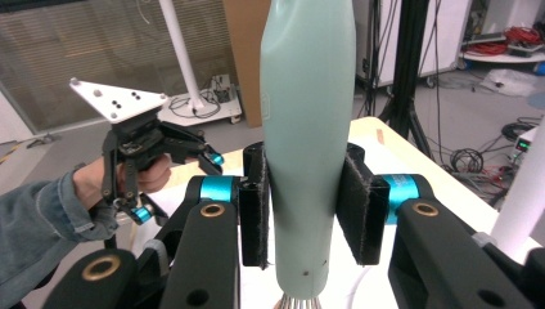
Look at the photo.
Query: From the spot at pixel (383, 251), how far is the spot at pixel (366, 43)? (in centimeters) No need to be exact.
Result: around 187 centimeters
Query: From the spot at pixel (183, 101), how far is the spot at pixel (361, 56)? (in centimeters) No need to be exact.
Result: around 150 centimeters
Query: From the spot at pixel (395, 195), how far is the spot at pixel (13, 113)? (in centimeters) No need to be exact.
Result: around 313 centimeters
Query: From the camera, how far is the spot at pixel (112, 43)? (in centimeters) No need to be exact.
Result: around 225 centimeters
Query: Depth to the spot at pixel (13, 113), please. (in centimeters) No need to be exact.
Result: around 230 centimeters
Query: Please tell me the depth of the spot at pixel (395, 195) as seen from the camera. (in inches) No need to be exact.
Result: around 3 inches
